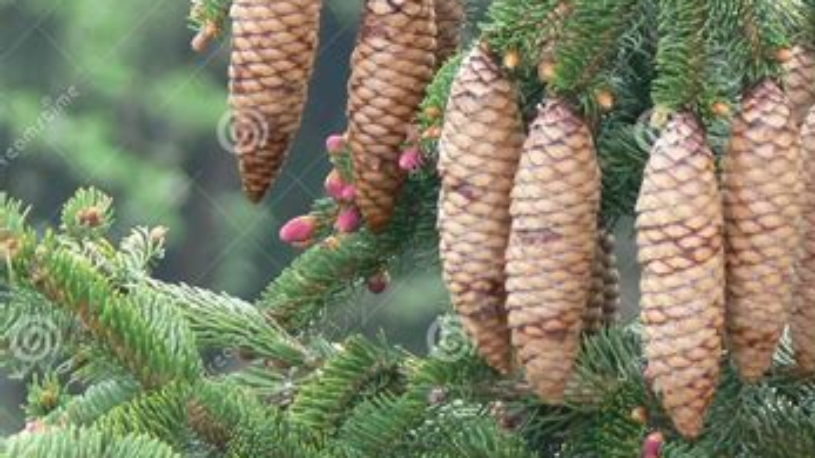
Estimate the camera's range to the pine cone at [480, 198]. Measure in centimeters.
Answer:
134.4 centimeters
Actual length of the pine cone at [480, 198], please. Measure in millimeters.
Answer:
131 millimeters
